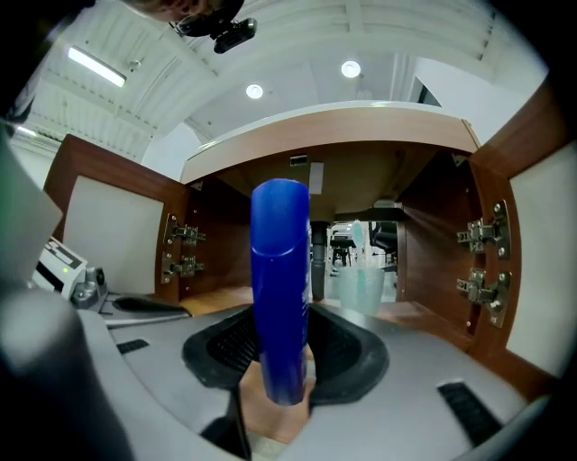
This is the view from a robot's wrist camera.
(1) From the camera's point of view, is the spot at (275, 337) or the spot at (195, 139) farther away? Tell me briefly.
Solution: Looks like the spot at (195, 139).
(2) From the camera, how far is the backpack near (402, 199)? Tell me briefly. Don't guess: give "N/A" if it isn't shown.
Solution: N/A
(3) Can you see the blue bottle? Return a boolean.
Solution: true
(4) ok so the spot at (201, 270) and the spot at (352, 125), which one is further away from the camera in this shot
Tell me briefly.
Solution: The spot at (201, 270) is deeper.
